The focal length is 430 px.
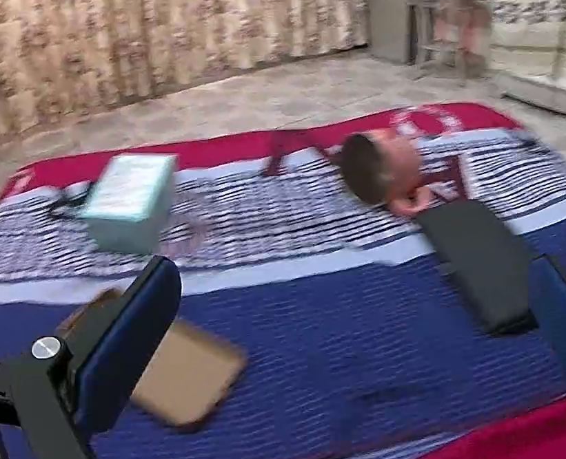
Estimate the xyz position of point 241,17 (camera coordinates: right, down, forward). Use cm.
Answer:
(-29.5, -131.1, 244.1)

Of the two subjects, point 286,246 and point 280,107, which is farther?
point 280,107

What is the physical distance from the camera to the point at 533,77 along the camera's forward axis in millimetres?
1777

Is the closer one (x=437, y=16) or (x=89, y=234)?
(x=89, y=234)

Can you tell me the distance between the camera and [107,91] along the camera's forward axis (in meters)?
2.207

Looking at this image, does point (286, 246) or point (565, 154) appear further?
point (565, 154)

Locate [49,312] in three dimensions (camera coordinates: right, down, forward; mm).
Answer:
(-210, 83, 338)

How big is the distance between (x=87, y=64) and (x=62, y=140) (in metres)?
0.453

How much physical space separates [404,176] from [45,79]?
2230mm

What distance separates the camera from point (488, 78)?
227.9 centimetres

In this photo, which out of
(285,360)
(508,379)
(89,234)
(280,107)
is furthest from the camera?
(280,107)

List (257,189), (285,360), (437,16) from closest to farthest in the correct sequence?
(285,360), (257,189), (437,16)

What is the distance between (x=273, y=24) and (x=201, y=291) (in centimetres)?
260.5

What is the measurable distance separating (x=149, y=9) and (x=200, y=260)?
2210 mm

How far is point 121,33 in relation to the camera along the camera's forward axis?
208.0 centimetres

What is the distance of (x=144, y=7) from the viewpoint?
2071 mm

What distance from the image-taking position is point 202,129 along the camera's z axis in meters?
1.965

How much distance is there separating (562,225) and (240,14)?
2.522m

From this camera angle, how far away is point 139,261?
388 mm

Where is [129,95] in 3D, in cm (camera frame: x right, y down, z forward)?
(-91.5, -73.5, 229.5)

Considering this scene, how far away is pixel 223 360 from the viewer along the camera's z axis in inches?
11.99

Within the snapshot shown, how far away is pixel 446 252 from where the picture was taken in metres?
0.347

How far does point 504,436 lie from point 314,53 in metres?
2.942
